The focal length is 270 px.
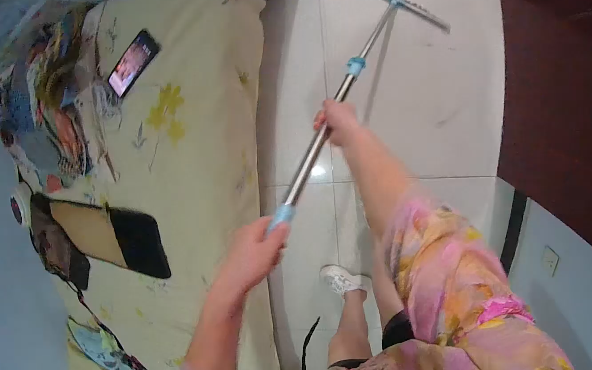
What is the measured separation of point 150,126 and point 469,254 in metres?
0.62

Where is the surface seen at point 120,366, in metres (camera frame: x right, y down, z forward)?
(-0.917, 0.856, 0.914)

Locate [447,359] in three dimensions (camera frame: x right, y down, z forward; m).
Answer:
(0.092, 0.109, 0.125)

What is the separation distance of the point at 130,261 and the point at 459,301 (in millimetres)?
860

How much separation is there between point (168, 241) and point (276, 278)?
0.66m

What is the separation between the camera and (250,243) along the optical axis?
1.012 ft

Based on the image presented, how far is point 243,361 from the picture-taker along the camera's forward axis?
0.80 m

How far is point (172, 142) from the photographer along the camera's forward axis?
56.4 centimetres

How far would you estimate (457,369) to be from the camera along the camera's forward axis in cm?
11.2

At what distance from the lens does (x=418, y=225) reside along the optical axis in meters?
0.23

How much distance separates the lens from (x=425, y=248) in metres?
0.21

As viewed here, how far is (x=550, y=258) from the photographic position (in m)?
0.61

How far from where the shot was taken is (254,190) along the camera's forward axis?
817mm

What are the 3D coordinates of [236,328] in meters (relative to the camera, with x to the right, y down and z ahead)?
(-0.077, 0.172, 0.293)

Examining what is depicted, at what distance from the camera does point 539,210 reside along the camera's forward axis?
713 mm
